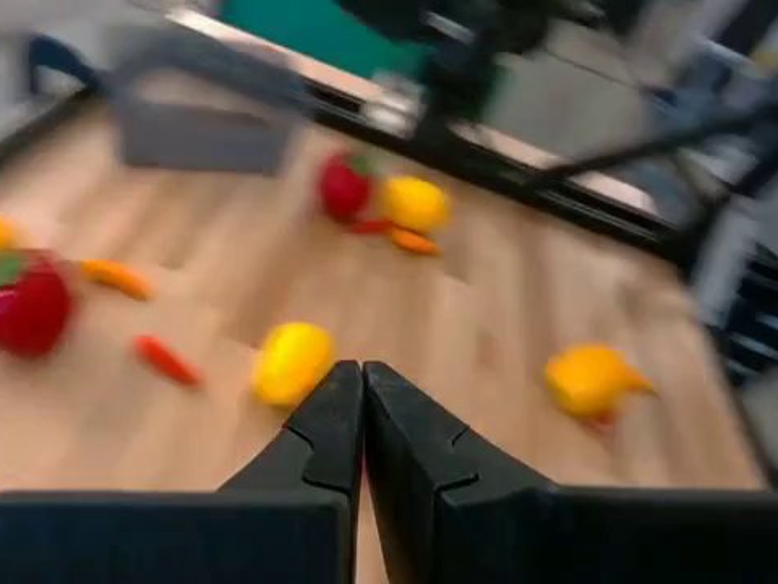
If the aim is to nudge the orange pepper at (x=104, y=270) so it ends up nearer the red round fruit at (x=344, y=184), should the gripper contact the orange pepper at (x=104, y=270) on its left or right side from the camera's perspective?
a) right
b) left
b
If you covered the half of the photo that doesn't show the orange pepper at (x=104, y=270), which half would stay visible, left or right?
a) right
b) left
b
